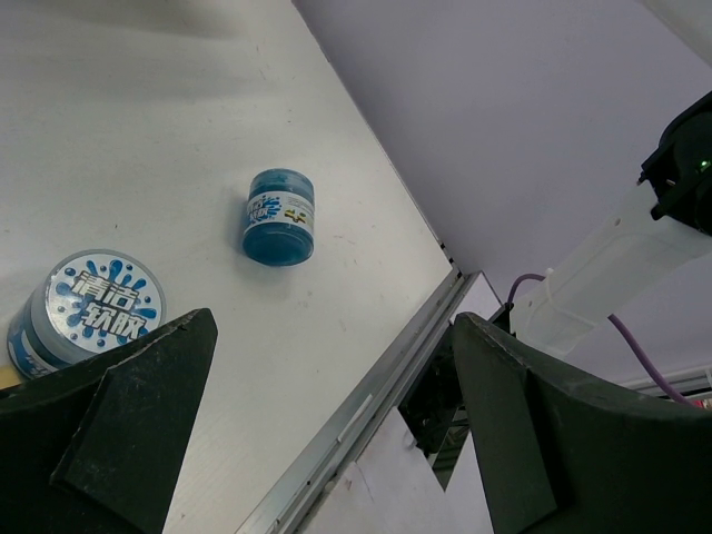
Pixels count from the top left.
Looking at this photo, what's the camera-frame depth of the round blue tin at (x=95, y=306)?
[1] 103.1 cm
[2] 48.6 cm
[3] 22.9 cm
3
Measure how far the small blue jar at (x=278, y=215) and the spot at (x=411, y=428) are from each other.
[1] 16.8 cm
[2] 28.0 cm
2
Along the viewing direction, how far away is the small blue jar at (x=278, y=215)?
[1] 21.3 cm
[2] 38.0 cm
2
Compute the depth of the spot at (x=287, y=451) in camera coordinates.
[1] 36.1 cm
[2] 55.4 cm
1
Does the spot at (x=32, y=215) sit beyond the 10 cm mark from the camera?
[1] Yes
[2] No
1
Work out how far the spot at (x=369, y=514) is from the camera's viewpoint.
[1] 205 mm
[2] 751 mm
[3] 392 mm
3
